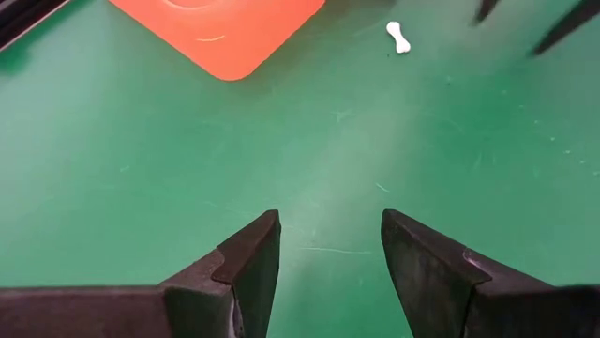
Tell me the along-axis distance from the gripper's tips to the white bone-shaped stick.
13.4 cm
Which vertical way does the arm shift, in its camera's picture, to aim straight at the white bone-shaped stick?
up
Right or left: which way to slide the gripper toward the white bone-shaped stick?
right
